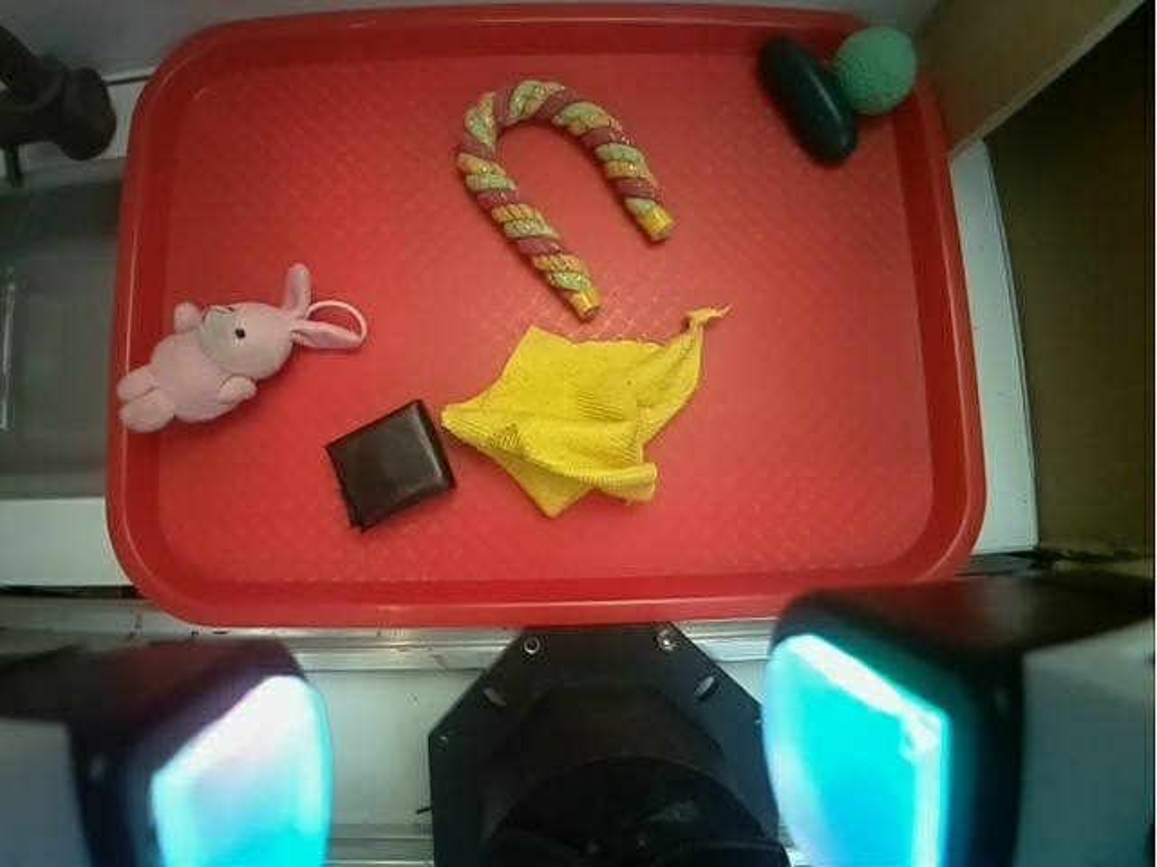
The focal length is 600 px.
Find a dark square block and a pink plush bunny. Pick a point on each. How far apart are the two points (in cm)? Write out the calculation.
Dark square block: pixel (389, 466), depth ≈ 25.5 cm
Pink plush bunny: pixel (226, 349), depth ≈ 24.7 cm
Difference across the image ≈ 8.4 cm
Depth difference = 25.5 − 24.7 = 0.8 cm
Straight-line distance = √(difference across the image² + depth difference²) = √(8.4² + 0.8²) = 8.4 cm
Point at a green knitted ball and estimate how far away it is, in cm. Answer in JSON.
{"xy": [874, 67], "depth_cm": 27.2}
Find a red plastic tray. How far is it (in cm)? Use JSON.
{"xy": [940, 363], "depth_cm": 27.9}
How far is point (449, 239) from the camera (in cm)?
28.6
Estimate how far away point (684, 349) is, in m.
0.272
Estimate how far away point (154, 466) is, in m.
0.270
